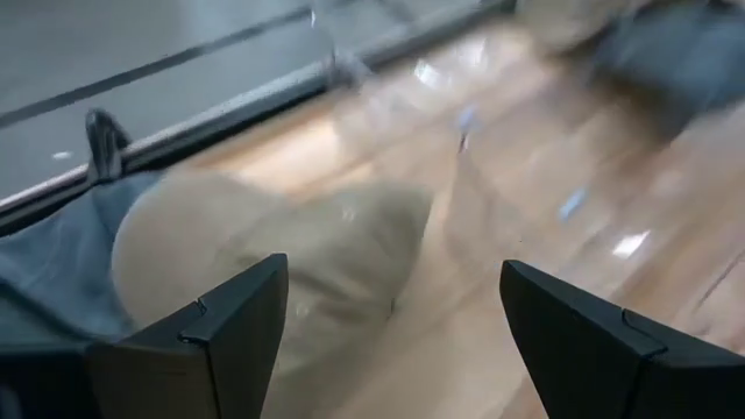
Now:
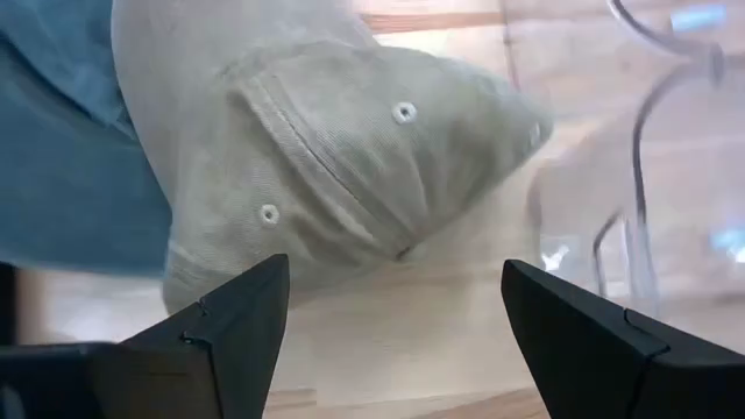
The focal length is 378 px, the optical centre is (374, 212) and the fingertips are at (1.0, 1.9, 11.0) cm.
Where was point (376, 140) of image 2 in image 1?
[343, 235]
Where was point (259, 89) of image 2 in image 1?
[255, 248]
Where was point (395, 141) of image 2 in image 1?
[355, 231]
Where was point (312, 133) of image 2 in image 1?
[301, 249]
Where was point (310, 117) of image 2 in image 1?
[294, 242]
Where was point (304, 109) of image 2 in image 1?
[288, 240]
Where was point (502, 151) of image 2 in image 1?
[414, 213]
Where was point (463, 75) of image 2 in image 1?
[368, 185]
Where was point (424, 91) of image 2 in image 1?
[353, 201]
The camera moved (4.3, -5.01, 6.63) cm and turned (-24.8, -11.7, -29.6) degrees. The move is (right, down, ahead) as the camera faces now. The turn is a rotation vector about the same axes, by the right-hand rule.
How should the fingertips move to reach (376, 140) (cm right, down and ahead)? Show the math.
Match in image 1: (343, 235)
Lens distortion: small
Corrected for the turn = (343, 235) rotated by (24.8, 11.7, 29.6) degrees = (455, 72)
Disparity in x = 455 - 376 = 79 px
Pixels from centre = 455 - 374 = 81 px
Depth = (focal length * move right - pixels from centre * move ahead) / disparity = (378 * 4.3 - 81 * 6.63) / 79 = (1625.4 - 537.03) / 79 = 1088.37 / 79 = 13.8 cm
Right of the camera = (x - centre x) * depth / focal length = (376 - 374) * 13.8 / 378 = 0.1 cm
Down from the camera = (y - centre y) * depth / focal length = (140 - 212) * 13.8 / 378 = -2.6 cm
From the fingertips = (right, down, depth) - fingertips = (0.1, -2.6, 13.8) - (1.0, 1.9, 11.0) = (-0.9, -4.5, 2.8) cm
If I closed now, would that point be between the fingertips? no
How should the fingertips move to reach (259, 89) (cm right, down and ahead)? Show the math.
Match in image 1: (255, 248)
Lens distortion: small
Corrected for the turn = (255, 248) rotated by (24.8, 11.7, 29.6) degrees = (368, 40)
Disparity in x = 368 - 259 = 109 px
Pixels from centre = 368 - 374 = -6 px
Depth = (focal length * move right - pixels from centre * move ahead) / disparity = (378 * 4.3 - (-6) * 6.63) / 109 = (1625.4 - (-39.78)) / 109 = 1665.18 / 109 = 15.3 cm
Right of the camera = (x - centre x) * depth / focal length = (259 - 374) * 15.3 / 378 = -4.7 cm
Down from the camera = (y - centre y) * depth / focal length = (89 - 212) * 15.3 / 378 = -5.0 cm
From the fingertips = (right, down, depth) - fingertips = (-4.7, -5.0, 15.3) - (1.0, 1.9, 11.0) = (-5.7, -6.9, 4.3) cm
If I closed now, would that point be between the fingertips? no
